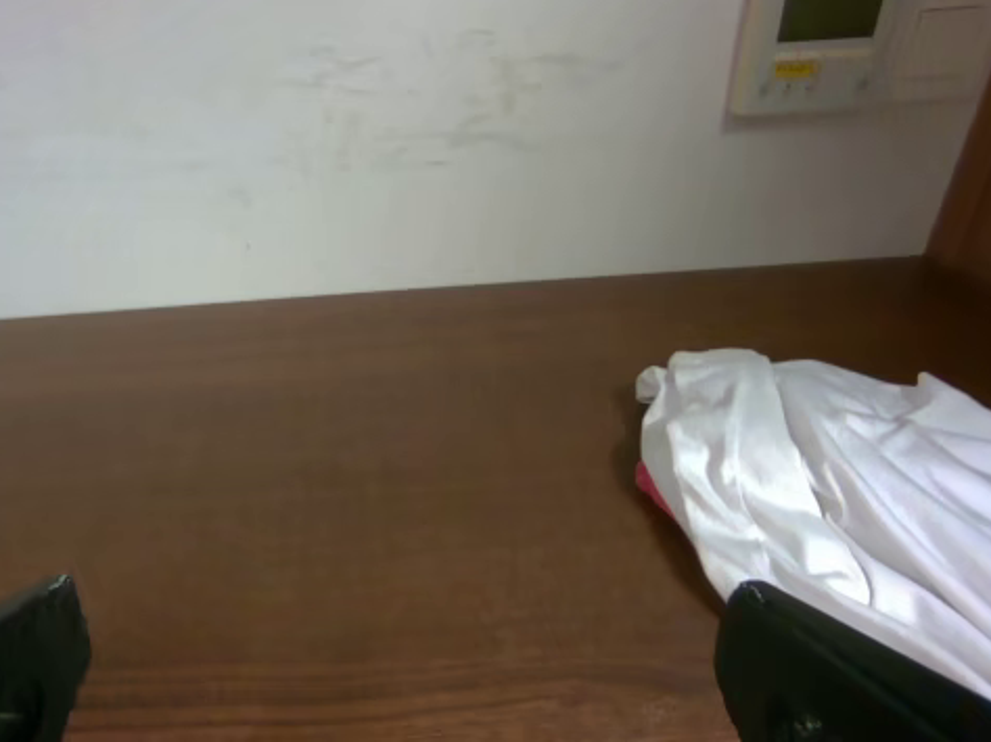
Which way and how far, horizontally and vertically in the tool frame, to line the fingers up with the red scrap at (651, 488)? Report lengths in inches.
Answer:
right: 5.1 inches, down: 5.3 inches
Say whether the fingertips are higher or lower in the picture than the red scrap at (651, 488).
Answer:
lower
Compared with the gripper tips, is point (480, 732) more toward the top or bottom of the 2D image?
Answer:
bottom
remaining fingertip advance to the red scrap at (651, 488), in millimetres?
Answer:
223 millimetres
